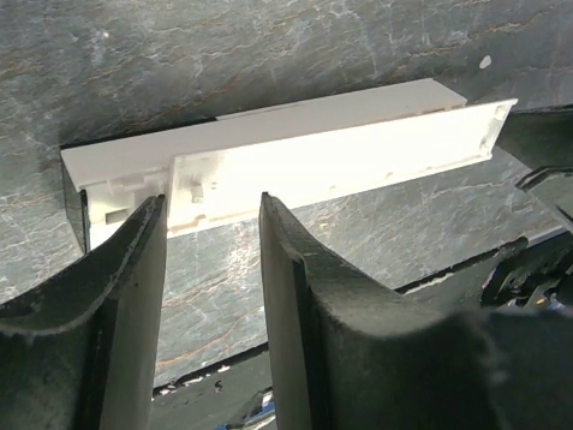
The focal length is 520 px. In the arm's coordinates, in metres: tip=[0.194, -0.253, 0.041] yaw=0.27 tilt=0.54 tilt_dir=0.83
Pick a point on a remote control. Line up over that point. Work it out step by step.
Remote control: pixel (302, 153)
Spot straight below the gripper: (198, 192)
Gap right in the image ~ 0.037 m
Gap up in the image ~ 0.002 m
Image right, in the arm's axes = (cos(yaw), sin(yaw)) = (cos(0.27), sin(0.27)) = (0.964, 0.267)
Image up, in the arm's axes = (-sin(yaw), cos(yaw)) = (-0.267, 0.964)
Move = gap right * image right + gap up * image up = 0.037 * (0.964, 0.267) + 0.002 * (-0.267, 0.964) = (0.035, 0.012) m
Target = tip + move = (0.194, -0.253) + (0.035, 0.012) = (0.229, -0.241) m
Length of the move = sqrt(0.035**2 + 0.012**2) = 0.037 m
Already lined up (within 0.02 m)? 0.037 >= 0.02, so no
